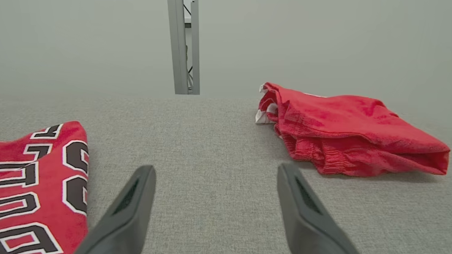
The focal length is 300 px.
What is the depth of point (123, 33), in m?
0.742
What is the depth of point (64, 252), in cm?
19.4
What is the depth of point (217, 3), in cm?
71.2
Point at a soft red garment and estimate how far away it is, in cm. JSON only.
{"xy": [341, 132], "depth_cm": 27.9}
